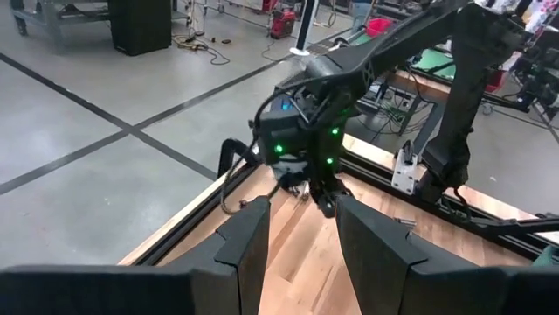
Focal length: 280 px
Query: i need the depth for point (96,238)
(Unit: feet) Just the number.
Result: 4.4
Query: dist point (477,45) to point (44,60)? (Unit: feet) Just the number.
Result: 11.1
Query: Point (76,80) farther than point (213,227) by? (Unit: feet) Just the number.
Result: 6.4
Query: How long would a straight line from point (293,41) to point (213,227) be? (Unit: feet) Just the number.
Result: 15.6
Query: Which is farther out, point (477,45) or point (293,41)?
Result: point (293,41)
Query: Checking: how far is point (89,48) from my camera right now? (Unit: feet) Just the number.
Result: 9.7
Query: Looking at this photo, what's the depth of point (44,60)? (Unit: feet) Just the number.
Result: 8.5
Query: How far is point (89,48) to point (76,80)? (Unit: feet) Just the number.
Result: 2.5
